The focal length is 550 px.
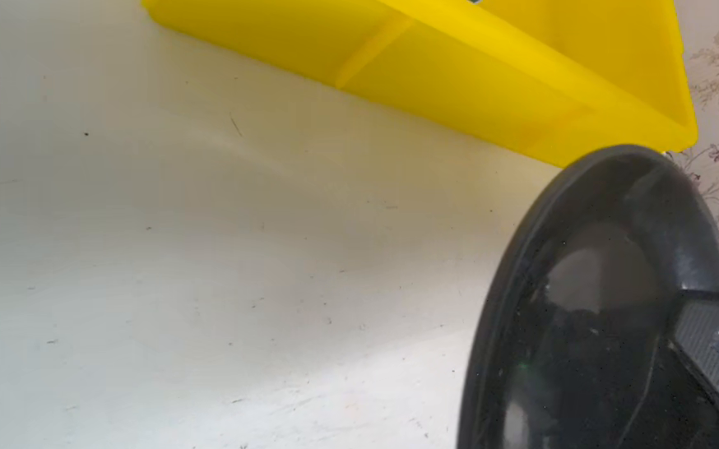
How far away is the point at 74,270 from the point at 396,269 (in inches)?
6.15

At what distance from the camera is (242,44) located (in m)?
0.290

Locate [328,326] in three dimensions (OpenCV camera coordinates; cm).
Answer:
(-1.3, 4.8, 28.3)

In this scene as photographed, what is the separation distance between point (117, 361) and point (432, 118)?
0.223m

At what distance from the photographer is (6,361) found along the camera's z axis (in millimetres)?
211

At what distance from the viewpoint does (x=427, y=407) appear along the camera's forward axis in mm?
302

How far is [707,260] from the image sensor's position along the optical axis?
189 millimetres

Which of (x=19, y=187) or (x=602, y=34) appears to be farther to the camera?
(x=602, y=34)

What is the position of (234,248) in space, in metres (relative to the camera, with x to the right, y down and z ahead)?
(-0.055, 0.011, 0.268)

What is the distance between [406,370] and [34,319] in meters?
0.170

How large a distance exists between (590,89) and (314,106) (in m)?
0.158

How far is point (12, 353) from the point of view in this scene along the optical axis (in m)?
0.213

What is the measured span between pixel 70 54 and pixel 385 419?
0.692 feet

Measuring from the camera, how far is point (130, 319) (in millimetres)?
235

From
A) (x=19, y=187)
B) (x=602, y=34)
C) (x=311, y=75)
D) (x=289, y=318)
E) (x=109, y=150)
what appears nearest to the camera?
(x=19, y=187)

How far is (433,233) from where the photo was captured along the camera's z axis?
339 millimetres

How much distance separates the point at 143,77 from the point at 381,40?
10.9cm

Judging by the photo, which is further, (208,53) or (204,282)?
(208,53)

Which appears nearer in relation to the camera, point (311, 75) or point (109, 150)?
point (109, 150)

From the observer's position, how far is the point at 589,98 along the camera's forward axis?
31.6 centimetres

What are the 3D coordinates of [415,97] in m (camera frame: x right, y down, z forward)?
(0.036, -0.070, 0.331)

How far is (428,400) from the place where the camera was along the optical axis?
11.95 inches

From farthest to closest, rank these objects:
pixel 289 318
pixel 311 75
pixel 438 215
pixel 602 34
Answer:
pixel 602 34, pixel 438 215, pixel 311 75, pixel 289 318
